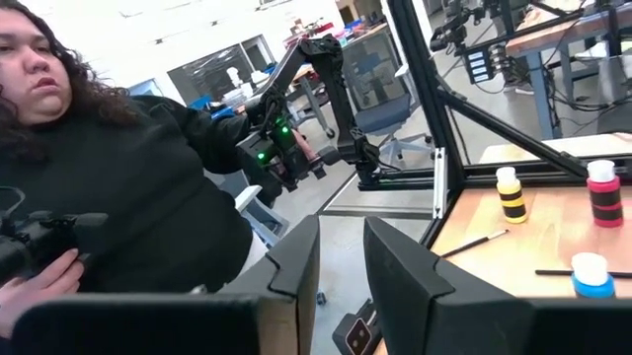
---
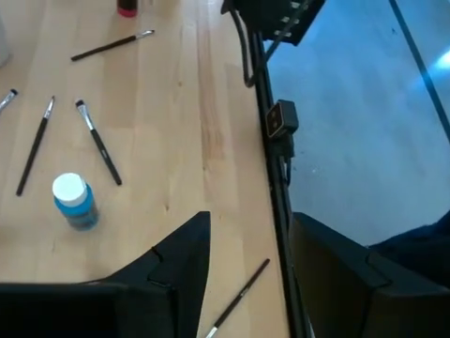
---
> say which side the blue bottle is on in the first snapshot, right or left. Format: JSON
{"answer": "right"}
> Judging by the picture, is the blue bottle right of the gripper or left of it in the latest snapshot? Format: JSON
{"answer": "left"}
